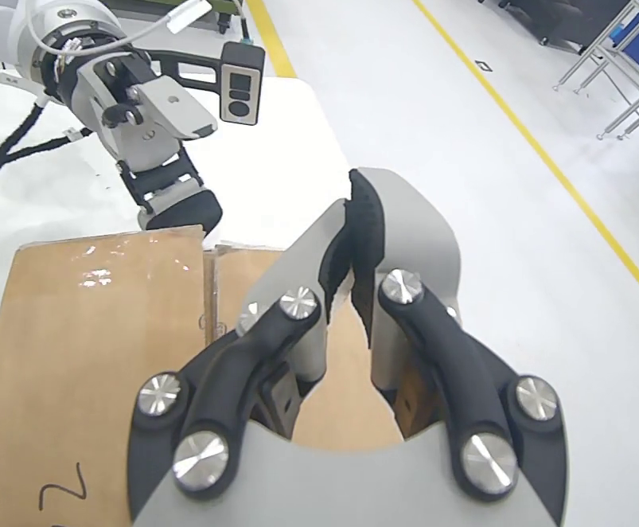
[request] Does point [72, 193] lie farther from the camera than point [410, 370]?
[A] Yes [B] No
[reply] [A]
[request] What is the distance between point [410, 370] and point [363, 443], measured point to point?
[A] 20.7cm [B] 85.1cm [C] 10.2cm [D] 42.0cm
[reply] [A]
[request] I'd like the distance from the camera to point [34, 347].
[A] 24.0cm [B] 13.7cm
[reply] [A]
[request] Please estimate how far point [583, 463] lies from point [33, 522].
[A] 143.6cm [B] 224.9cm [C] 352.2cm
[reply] [A]
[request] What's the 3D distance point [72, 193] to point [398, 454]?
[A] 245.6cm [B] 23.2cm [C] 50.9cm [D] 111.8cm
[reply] [C]
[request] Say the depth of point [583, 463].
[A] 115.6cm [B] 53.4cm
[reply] [A]
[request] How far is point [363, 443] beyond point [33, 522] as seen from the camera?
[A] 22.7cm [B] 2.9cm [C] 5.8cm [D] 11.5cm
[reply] [C]
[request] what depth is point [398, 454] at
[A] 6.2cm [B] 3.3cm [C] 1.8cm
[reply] [A]
